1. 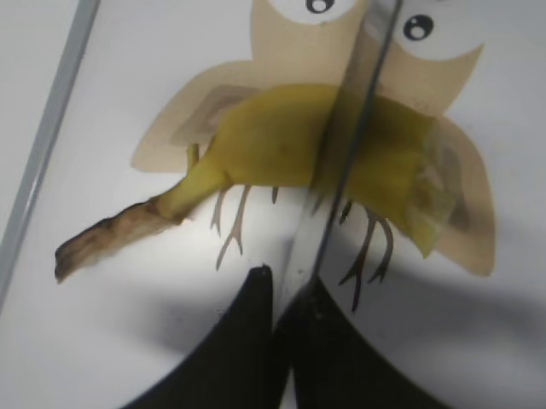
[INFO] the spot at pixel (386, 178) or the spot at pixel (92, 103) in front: The spot at pixel (386, 178).
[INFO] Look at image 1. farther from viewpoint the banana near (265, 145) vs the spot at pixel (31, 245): The spot at pixel (31, 245).
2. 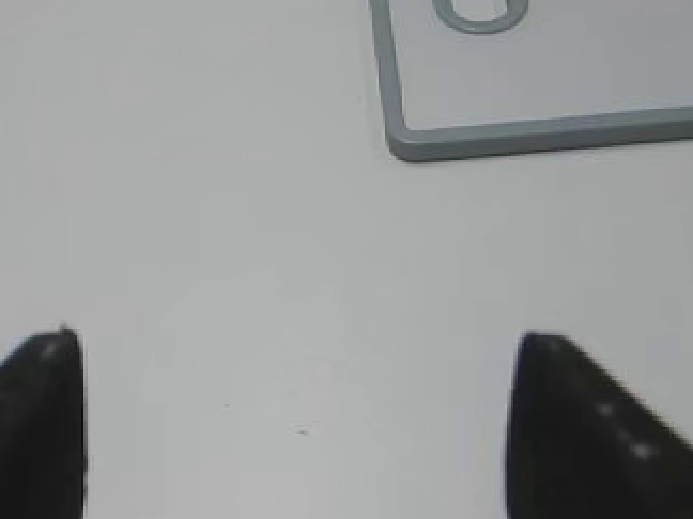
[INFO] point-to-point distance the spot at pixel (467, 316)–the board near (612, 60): 13.3 cm.
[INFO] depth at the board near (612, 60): 43.5 cm.
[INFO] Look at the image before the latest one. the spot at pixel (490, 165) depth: 15.3 cm.
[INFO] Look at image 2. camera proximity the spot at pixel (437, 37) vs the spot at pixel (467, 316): The spot at pixel (467, 316).
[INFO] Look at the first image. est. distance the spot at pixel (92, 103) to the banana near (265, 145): 7.4 cm.
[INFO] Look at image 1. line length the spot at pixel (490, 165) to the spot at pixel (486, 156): 0.4 cm.
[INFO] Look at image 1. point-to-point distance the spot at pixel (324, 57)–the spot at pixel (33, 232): 12.9 cm.
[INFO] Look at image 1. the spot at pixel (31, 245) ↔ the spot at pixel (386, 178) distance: 13.5 cm.
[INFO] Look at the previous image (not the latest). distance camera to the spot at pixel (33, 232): 16.3 cm.
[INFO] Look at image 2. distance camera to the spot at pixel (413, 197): 41.0 cm.
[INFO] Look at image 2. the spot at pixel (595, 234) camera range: 39.5 cm.
